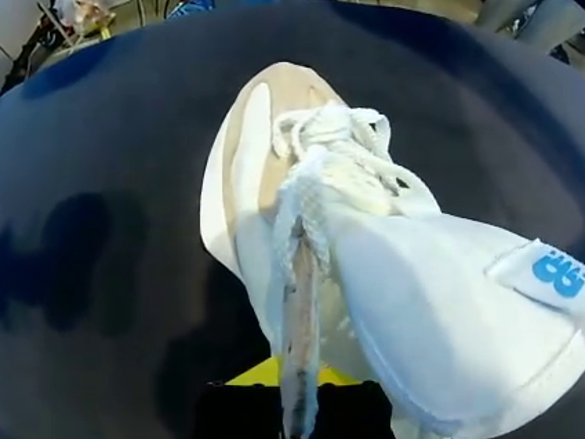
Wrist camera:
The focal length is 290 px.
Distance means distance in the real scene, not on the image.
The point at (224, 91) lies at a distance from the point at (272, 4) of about 0.148 metres.
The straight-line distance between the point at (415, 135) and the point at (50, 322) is 0.375 metres.
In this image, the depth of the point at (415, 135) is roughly 0.233 metres.
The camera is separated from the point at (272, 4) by 0.276 metres.
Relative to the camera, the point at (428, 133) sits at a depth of 0.235 metres.
